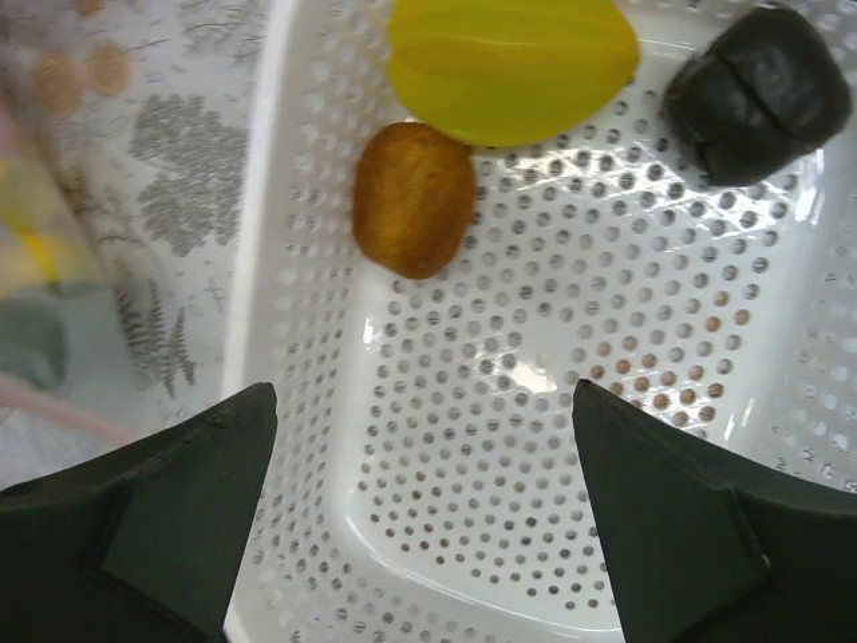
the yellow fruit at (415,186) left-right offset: Left 5 mm.
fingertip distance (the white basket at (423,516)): 172 mm.
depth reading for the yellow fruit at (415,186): 217 mm.
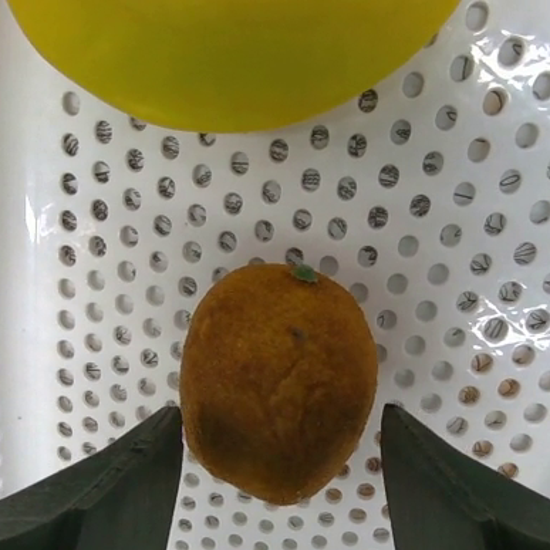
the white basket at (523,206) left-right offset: Right 66 mm.
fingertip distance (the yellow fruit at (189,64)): 87 mm.
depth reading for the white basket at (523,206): 152 mm.
